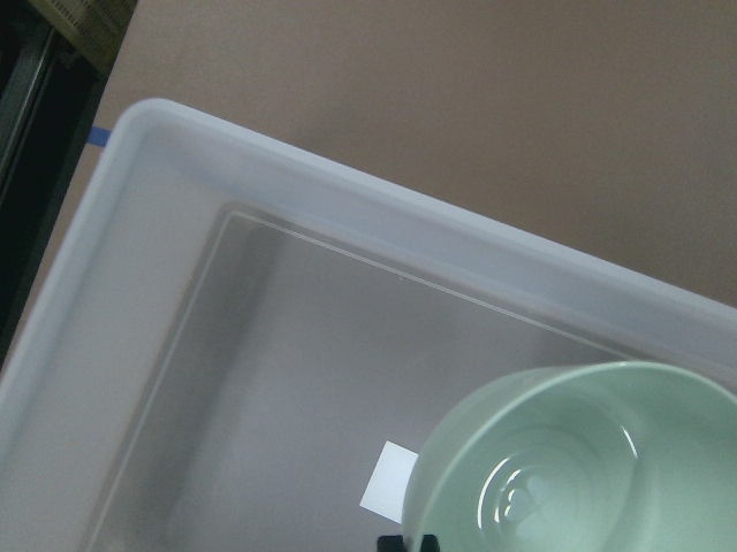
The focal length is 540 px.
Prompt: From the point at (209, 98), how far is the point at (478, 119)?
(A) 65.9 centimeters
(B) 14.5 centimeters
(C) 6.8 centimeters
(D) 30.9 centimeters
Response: (B) 14.5 centimeters

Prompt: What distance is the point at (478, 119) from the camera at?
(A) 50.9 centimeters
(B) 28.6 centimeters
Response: (B) 28.6 centimeters

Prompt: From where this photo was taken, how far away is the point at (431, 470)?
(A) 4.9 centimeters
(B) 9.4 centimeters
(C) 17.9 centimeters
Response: (C) 17.9 centimeters

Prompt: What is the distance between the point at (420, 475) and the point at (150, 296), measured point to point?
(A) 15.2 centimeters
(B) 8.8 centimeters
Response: (A) 15.2 centimeters

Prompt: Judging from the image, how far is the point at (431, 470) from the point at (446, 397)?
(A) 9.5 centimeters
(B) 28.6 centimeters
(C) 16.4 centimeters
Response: (A) 9.5 centimeters

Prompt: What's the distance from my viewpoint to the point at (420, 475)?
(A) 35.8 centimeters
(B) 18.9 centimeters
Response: (B) 18.9 centimeters

